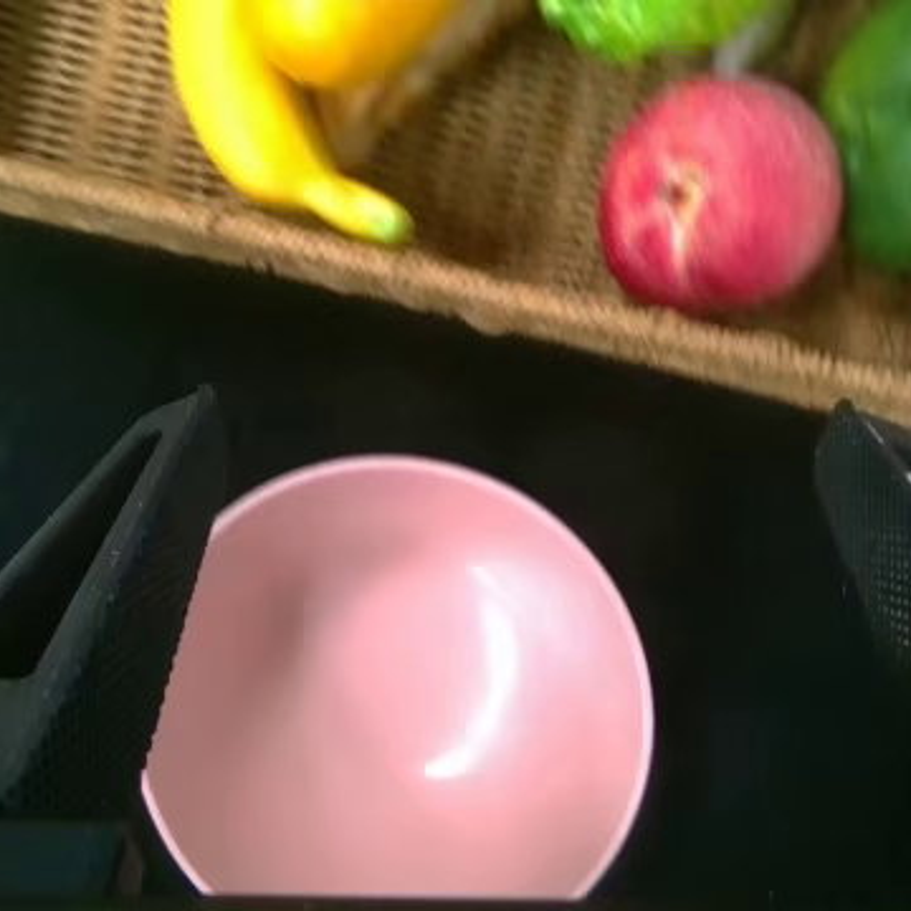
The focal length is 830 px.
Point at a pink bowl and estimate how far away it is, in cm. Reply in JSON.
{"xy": [401, 750], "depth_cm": 29.1}
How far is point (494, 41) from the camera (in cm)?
28.9
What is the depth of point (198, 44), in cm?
22.6
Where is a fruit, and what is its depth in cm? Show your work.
Position in the image: (722, 198)
Endpoints: (603, 197), (841, 197)
Apparent size = 841 - 603 = 238 px
Actual size ≈ 6.6 cm
Depth = focal length × actual size / apparent size = 830 × 6.6 / 238 = 23.0 cm
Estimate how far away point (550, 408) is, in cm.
29.5
